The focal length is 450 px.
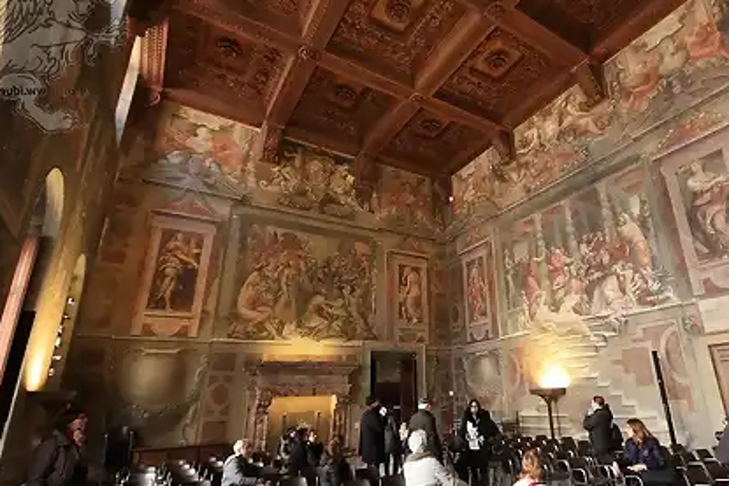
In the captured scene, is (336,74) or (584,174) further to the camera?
(336,74)

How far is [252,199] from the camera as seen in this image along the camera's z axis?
43.8 ft

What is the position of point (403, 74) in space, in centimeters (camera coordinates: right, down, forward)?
(110, -439, 1164)

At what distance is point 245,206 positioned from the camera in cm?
1327

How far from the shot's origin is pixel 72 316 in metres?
9.82

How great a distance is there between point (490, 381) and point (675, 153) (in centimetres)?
754

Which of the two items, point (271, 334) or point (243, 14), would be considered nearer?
point (243, 14)

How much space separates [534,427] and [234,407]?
735 cm

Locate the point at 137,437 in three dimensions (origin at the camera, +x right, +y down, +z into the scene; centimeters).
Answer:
(-472, 419, 1063)

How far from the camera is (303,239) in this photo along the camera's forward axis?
13.6 m

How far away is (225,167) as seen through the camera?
13.4 meters

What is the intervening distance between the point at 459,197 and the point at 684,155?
796 centimetres

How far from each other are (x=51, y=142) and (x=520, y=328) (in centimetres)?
1033

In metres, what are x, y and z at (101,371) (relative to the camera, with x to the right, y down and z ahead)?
(-5.52, 2.76, 10.76)

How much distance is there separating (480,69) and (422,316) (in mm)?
7655

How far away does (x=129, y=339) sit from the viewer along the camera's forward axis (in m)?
11.2

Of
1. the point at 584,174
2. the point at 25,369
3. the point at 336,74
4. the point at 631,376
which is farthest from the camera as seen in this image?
the point at 336,74

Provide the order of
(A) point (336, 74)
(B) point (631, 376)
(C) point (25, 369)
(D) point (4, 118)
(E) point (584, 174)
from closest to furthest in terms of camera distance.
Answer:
(D) point (4, 118) → (C) point (25, 369) → (B) point (631, 376) → (E) point (584, 174) → (A) point (336, 74)

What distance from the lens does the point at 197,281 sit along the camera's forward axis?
480 inches

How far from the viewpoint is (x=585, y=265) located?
991 centimetres

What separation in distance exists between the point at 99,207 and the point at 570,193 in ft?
34.4

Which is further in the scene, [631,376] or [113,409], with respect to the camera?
[113,409]

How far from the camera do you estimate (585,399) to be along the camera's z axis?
924cm
